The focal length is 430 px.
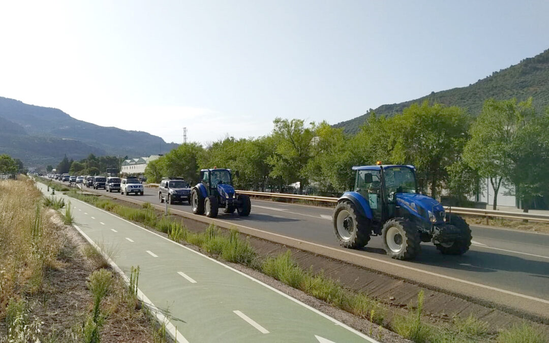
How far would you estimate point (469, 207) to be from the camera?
105 ft

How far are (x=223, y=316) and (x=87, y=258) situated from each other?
5.21m

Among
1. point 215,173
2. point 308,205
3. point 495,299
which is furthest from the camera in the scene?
point 308,205

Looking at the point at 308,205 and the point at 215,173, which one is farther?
the point at 308,205

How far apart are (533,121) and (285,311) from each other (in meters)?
23.9

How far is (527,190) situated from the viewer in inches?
967

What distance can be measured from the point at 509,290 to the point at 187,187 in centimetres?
2924

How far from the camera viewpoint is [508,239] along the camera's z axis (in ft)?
49.2

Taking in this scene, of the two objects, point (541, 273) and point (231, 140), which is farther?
point (231, 140)

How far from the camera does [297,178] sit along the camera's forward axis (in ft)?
144

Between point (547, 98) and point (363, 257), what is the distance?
79894 millimetres

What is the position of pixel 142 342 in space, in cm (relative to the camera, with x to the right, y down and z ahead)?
(-166, 215, 538)

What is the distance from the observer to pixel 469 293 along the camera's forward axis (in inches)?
315

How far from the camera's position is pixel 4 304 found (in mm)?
6152

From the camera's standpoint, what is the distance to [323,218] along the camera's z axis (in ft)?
72.9

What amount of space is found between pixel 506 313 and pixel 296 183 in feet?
128

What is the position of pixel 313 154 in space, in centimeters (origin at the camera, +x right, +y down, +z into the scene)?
(398, -172, 4381)

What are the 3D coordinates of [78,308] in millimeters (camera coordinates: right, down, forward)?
(-3004, 2104, 6559)

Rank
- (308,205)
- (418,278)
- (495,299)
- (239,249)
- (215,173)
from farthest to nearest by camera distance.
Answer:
(308,205), (215,173), (239,249), (418,278), (495,299)

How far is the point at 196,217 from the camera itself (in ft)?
73.8

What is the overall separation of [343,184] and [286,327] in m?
28.3

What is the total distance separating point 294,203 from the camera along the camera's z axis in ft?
118

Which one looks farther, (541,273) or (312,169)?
(312,169)
